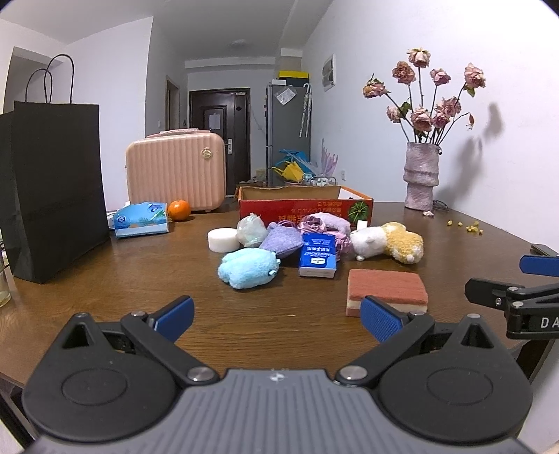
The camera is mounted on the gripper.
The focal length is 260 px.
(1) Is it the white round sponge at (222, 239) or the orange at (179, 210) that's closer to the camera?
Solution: The white round sponge.
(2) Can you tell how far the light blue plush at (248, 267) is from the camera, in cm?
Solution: 34.6 centimeters.
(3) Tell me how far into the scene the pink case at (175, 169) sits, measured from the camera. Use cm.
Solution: 69.6 centimeters.
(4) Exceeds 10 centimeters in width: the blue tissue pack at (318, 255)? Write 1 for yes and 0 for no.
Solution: 0
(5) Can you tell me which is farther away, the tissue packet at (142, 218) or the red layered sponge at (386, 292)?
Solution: The tissue packet.
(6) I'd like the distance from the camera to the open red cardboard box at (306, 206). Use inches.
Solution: 23.3 inches.
